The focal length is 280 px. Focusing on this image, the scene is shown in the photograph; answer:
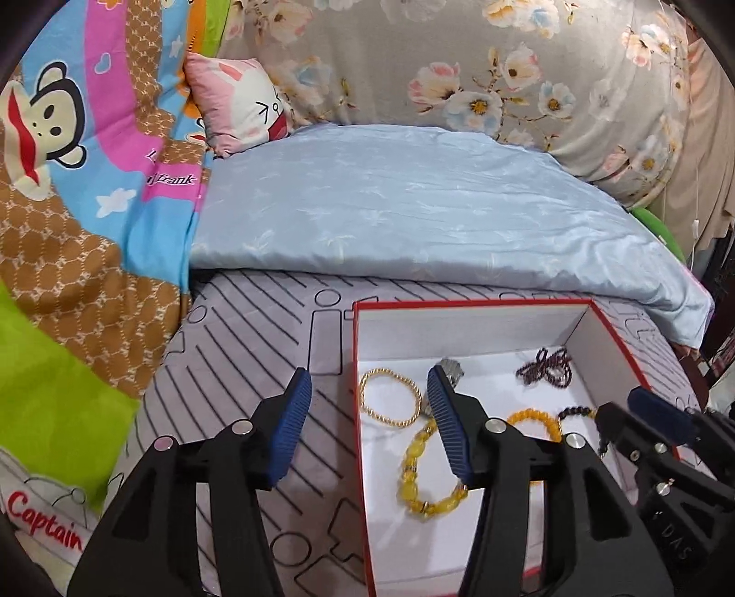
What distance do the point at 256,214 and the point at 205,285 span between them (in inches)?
4.62

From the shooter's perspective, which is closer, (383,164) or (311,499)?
(311,499)

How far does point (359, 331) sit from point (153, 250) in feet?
0.897

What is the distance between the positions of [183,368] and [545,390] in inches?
12.82

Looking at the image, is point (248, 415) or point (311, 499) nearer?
point (311, 499)

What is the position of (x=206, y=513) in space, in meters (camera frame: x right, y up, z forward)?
(-0.106, -0.142, 0.122)

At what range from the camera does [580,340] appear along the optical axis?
0.224 m

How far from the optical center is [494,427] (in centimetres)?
7.2

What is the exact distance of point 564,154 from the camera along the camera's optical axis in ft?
2.666

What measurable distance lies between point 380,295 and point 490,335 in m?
0.122

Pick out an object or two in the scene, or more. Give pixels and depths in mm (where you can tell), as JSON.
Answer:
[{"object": "gold chain bracelet", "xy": [391, 397]}, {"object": "striped sheet", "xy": [257, 349], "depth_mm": 234}]

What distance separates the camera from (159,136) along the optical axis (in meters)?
0.352

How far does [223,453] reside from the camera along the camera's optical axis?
6.1cm

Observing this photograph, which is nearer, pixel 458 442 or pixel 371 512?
pixel 458 442

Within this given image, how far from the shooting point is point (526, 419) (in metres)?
0.188

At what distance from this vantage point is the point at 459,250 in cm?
31.2

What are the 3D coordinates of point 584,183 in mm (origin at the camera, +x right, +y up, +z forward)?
(840, 444, 790)

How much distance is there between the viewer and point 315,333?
0.253 meters
